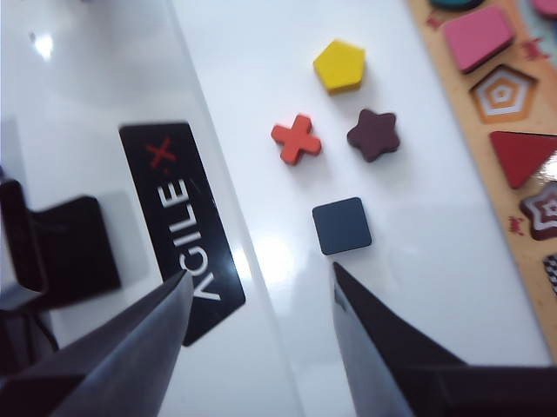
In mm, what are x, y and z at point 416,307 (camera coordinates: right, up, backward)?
(77, -58, -229)

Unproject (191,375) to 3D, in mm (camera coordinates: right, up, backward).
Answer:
(-58, -107, -251)

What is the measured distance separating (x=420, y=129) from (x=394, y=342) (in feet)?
0.621

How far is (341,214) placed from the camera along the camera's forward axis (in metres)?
0.223

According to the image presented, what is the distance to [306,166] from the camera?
0.797ft

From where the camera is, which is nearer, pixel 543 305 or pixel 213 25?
pixel 543 305

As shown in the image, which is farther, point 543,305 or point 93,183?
point 93,183

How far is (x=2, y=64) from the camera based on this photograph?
11.61 inches

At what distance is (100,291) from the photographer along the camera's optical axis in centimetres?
26.4

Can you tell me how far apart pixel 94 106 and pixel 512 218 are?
0.898ft

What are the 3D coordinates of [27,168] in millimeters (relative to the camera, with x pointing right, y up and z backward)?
(-181, 28, -282)

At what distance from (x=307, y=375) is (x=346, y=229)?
0.092 metres

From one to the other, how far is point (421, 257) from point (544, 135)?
91 millimetres

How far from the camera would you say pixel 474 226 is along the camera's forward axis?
0.750 feet

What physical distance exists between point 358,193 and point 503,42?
111 millimetres

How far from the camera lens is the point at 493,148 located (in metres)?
0.221

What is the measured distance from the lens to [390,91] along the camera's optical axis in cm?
24.0

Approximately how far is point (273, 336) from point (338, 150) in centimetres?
12.1

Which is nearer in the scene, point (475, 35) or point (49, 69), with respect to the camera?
point (475, 35)

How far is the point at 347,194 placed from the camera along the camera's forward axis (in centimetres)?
23.8

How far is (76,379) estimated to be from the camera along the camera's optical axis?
0.199 feet
